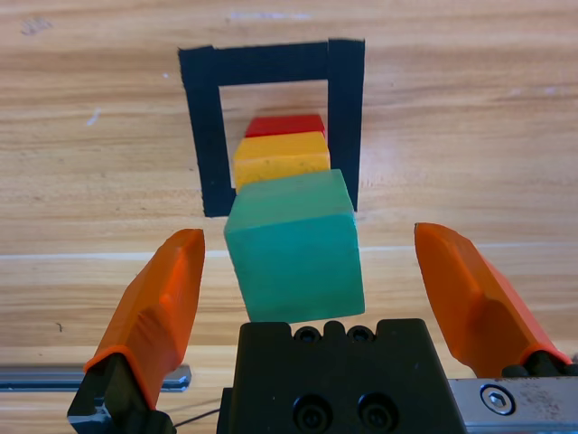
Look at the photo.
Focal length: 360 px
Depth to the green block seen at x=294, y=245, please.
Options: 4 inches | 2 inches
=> 4 inches
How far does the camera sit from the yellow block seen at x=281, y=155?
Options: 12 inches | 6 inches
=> 6 inches
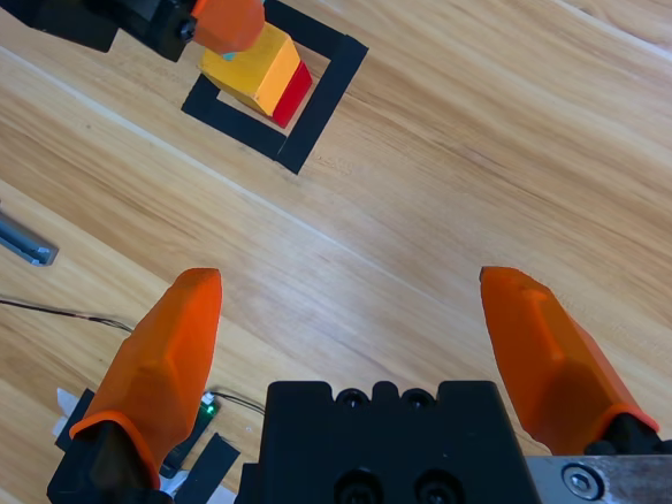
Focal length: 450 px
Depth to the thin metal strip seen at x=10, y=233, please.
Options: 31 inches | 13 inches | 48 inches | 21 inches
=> 13 inches
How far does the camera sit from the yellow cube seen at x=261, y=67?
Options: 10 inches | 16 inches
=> 10 inches
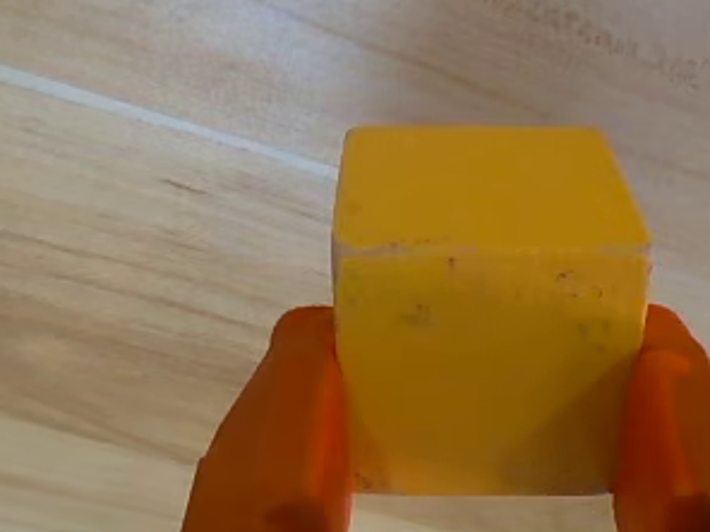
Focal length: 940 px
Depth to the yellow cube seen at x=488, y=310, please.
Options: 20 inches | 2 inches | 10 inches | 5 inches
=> 5 inches
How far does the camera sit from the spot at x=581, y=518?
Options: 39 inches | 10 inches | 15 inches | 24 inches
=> 10 inches
